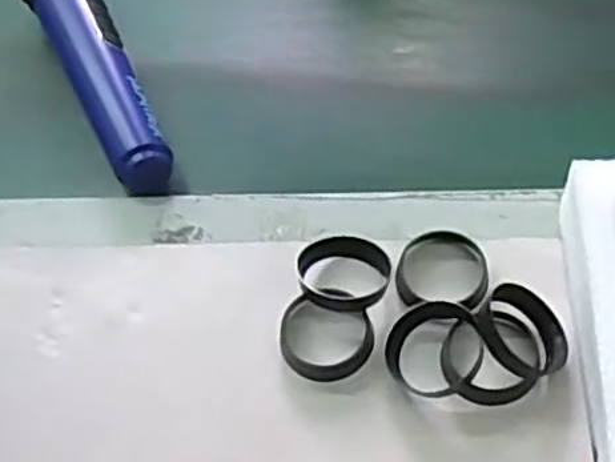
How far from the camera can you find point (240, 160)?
1.745ft

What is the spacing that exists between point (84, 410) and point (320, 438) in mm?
107

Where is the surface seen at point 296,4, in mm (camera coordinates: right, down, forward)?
(-7, -152, 579)

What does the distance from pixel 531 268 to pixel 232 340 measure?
0.472 ft

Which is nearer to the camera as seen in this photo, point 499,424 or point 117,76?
point 499,424

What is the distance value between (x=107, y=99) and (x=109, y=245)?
84mm

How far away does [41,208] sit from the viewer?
0.446 m

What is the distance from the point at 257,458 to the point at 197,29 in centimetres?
30.2

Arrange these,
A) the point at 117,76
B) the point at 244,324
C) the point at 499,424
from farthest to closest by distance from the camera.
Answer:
1. the point at 117,76
2. the point at 244,324
3. the point at 499,424

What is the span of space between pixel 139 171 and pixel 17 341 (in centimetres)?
10.6

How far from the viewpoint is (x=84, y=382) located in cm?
38.5

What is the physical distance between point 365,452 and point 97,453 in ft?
0.381

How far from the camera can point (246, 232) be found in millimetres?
428

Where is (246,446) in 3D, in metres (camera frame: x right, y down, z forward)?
(-0.026, 0.092, 0.356)

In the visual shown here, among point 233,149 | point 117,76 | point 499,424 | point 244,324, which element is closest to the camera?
point 499,424

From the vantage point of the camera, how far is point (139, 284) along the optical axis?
416 millimetres

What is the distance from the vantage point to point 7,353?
0.396m

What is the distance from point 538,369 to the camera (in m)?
0.360

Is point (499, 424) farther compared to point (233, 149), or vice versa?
point (233, 149)

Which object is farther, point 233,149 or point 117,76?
point 233,149

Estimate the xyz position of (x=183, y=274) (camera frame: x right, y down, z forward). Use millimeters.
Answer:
(-61, 22, 418)

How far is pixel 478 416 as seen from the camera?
14.13 inches

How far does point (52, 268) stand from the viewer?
42.4 centimetres
